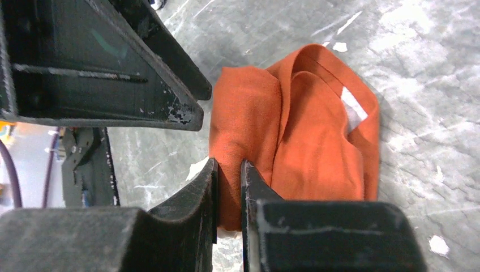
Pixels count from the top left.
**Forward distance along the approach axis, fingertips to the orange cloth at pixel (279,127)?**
2.0 centimeters

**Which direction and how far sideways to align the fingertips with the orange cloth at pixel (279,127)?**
Right: 2.7 centimeters

